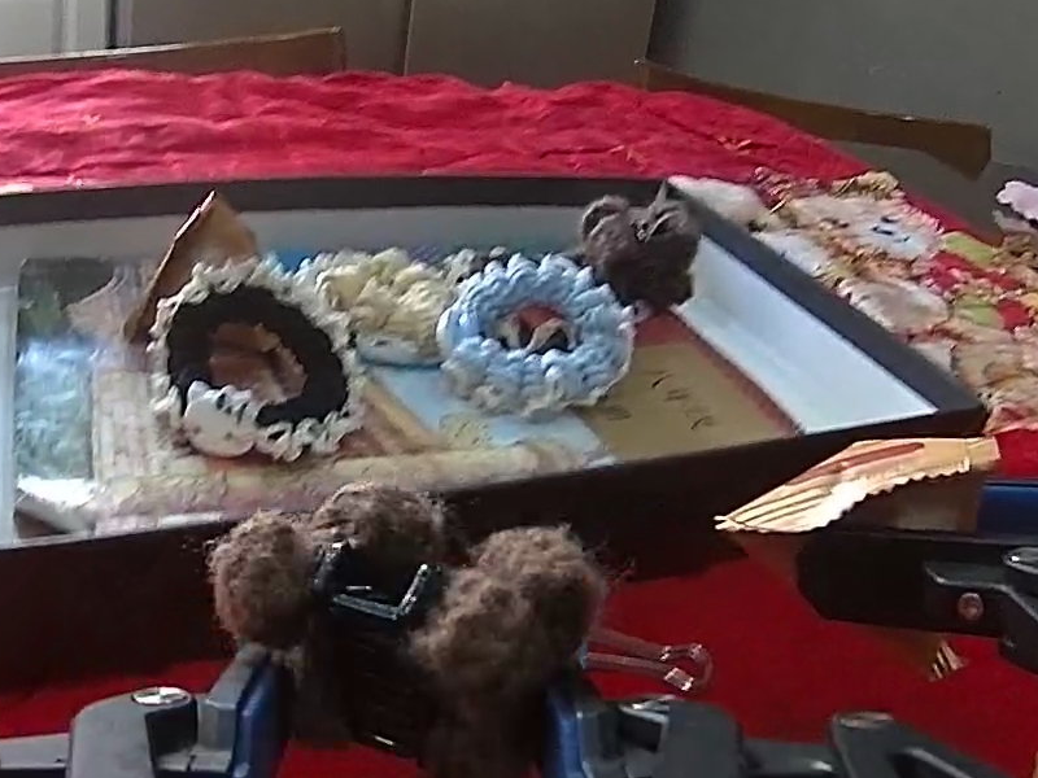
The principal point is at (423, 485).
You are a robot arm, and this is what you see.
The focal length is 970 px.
What is the position of the blue crochet scrunchie in cm, measured from the camera along the axes x forward, y right, z down? (30.6, 3.2, -1.4)
